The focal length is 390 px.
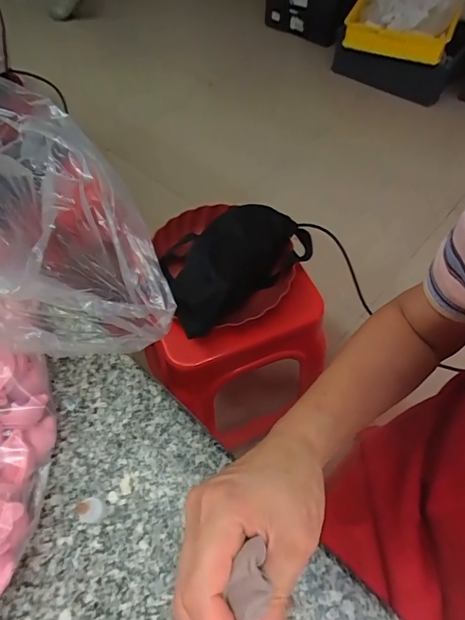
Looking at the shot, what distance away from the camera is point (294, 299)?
0.626 meters

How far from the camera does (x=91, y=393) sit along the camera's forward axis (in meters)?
0.317

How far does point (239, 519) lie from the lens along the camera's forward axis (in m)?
0.194

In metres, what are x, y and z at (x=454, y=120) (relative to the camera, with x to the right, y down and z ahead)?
(0.971, -0.829, 1.713)

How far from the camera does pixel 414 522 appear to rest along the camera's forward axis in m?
0.337

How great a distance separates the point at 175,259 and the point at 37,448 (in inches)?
17.23

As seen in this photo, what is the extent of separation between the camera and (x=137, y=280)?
0.962ft

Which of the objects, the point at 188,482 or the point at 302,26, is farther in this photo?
the point at 302,26

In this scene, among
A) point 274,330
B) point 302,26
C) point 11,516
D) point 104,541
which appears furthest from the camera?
point 302,26

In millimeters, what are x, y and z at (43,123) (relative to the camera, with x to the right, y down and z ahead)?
(-183, -180, 380)

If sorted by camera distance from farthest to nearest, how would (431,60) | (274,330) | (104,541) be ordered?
(431,60) → (274,330) → (104,541)

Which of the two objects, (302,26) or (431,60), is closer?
(431,60)

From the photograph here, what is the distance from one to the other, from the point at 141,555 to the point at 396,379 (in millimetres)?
231

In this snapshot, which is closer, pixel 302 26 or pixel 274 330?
pixel 274 330

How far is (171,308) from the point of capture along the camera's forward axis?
11.58 inches

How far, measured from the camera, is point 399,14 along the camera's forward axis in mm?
1564

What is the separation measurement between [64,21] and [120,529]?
6.986 ft

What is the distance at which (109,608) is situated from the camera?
24.5 cm

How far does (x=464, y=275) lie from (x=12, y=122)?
0.447 meters

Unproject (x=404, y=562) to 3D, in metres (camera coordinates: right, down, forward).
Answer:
(0.143, 0.210, 0.326)

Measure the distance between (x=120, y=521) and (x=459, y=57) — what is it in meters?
2.079

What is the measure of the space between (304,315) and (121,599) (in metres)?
0.463

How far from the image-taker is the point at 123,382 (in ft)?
1.054
